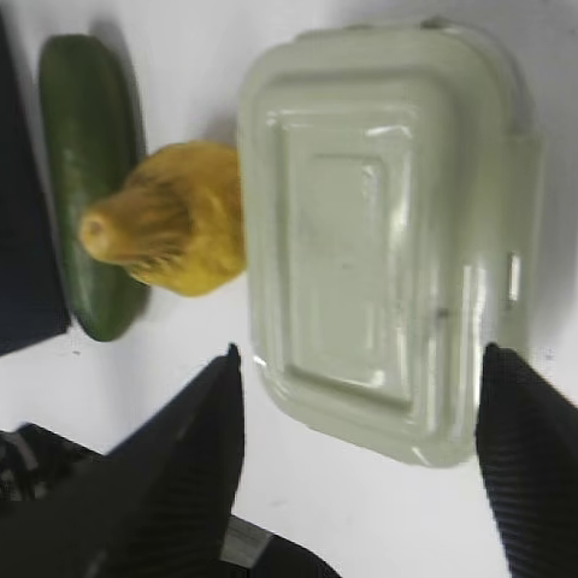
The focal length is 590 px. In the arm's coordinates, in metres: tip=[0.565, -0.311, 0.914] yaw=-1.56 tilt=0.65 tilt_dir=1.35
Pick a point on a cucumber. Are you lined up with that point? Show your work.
Cucumber: pixel (82, 87)
Going straight down, the gripper lands at: (482, 306)
Offset right in the image ~ -0.236 m
Offset up in the image ~ 0.060 m
Image right, in the arm's axes = (cos(yaw), sin(yaw)) = (cos(-1.56), sin(-1.56)) = (0.011, -1.000)
Image up, in the arm's axes = (-sin(yaw), cos(yaw)) = (1.000, 0.011)
Move = offset right * image right + offset up * image up = -0.236 * (0.011, -1.000) + 0.060 * (1.000, 0.011) = (0.057, 0.237) m
Goal = tip + move = (0.565, -0.311) + (0.057, 0.237) = (0.622, -0.074) m
Distance to move = sqrt(0.057**2 + 0.237**2) = 0.244 m
Lined up (within 0.02 m)? 0.244 >= 0.02, so no
